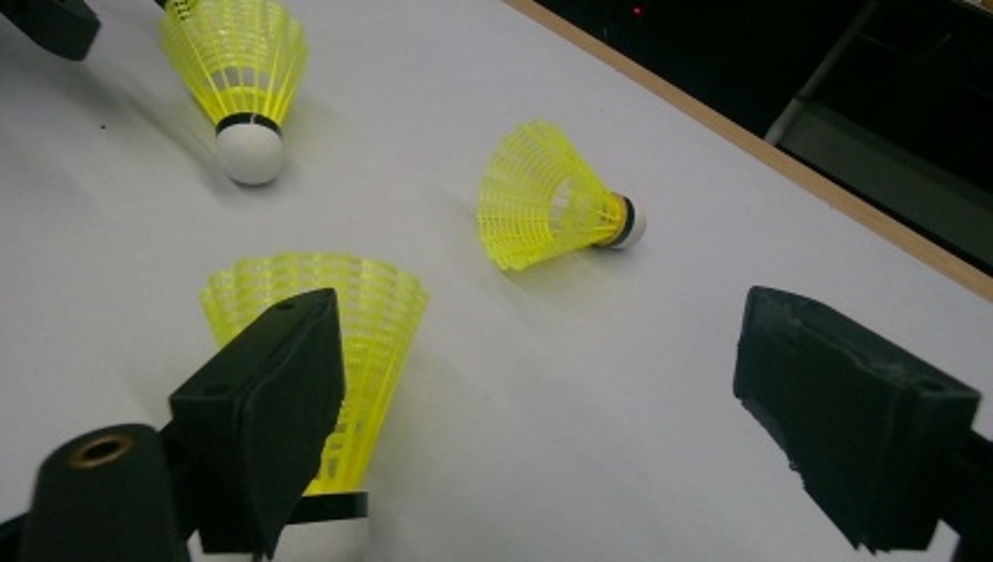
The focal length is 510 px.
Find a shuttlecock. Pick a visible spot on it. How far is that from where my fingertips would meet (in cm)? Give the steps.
Where the fingertips would meet: at (535, 310), depth: about 11.2 cm
Shuttlecock: at (549, 211), depth: about 25.6 cm
Forward = object depth - fingertip depth = 25.6 - 11.2 = 14.4 cm
Right of the fingertips: about 1.8 cm
Down from the fingertips: about -4.1 cm
Distance = sqrt(forward^2 + right^2 + down^2) = sqrt(14.4^2 + 1.8^2 + (-4.1)^2) = 15.1 cm
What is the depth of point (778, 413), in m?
0.085
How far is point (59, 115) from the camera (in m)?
0.223
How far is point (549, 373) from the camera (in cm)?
19.9
